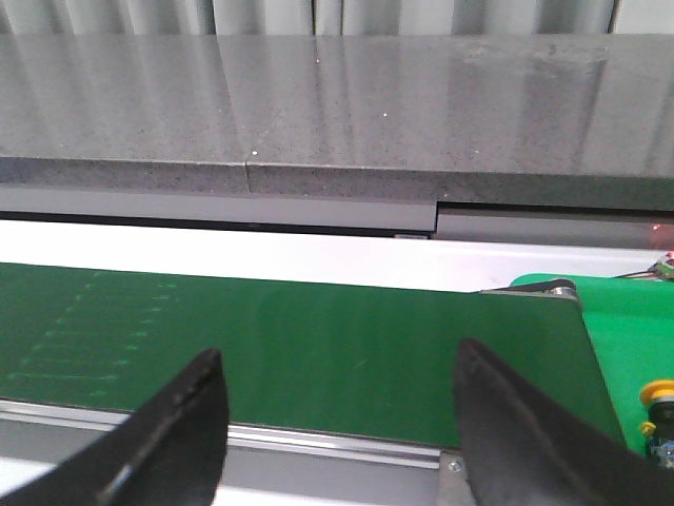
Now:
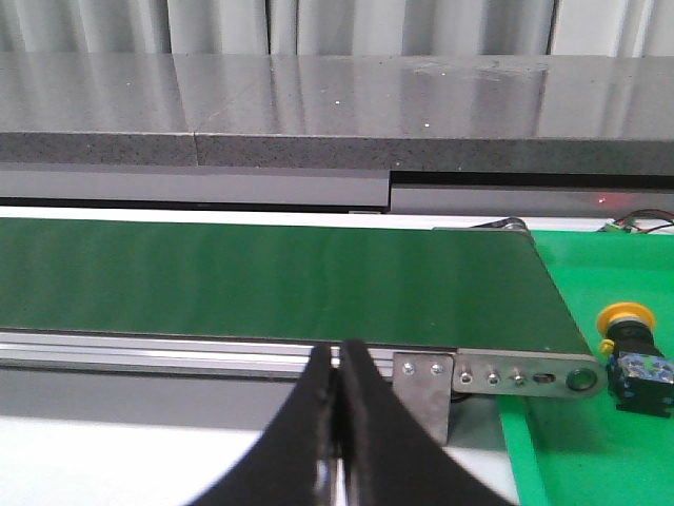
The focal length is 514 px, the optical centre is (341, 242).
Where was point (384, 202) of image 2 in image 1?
[431, 228]
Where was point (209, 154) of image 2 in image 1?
[259, 182]
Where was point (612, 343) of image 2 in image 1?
[653, 426]
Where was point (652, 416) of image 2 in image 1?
out of view
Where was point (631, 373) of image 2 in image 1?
[668, 464]
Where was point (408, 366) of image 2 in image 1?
[453, 465]
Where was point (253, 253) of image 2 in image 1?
[307, 320]
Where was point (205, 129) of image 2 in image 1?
[256, 157]
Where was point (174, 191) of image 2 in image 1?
[227, 212]
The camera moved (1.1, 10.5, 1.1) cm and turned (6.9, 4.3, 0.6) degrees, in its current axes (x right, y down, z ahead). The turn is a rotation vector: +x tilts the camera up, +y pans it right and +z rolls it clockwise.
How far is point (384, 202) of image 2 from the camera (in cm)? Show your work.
Same point in image 1: (431, 228)
Lens distortion: small
With the camera's turn undone = (431, 228) rotated by (-6.9, -4.3, -0.6) degrees = (392, 289)
Disparity in y = 289 - 202 = 87 px
Pixels from centre = 289 - 242 = 47 px
Depth = (focal length × move down - pixels from centre × move ahead) / disparity = (514 × 10.5 - 47 × 1.1) / 87 = (5397 - 51.7) / 87 = 5345.3 / 87 = 61.4 cm
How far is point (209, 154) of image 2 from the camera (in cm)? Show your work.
Same point in image 1: (259, 182)
Lens distortion: small
With the camera's turn undone = (259, 182) rotated by (-6.9, -4.3, -0.6) degrees = (219, 245)
Disparity in y = 245 - 154 = 91 px
Pixels from centre = 245 - 242 = 3 px
Depth = (focal length × move down - pixels from centre × move ahead) / disparity = (514 × 10.5 - 3 × 1.1) / 91 = (5397 - 3.3) / 91 = 5393.7 / 91 = 59.3 cm
